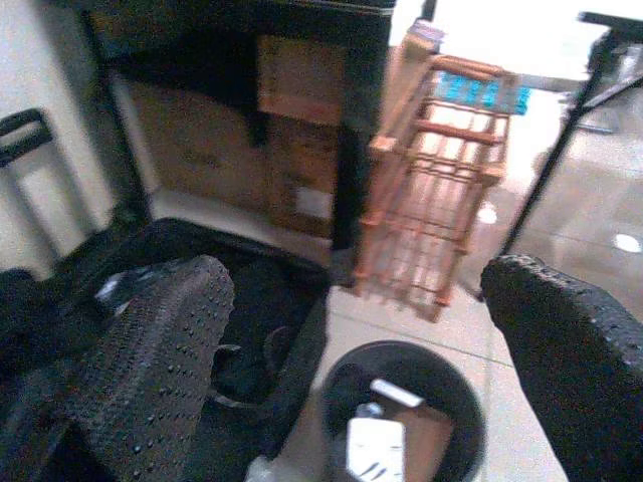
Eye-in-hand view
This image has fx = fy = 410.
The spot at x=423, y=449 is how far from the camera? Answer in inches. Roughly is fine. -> 25 inches
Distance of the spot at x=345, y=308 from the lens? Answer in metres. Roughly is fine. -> 0.98 metres
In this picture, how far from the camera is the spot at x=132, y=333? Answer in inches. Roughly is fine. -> 3 inches
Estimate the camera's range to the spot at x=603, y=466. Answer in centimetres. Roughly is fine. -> 6 centimetres
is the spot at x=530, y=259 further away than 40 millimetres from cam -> Yes
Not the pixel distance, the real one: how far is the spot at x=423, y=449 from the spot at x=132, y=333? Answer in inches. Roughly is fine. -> 27 inches
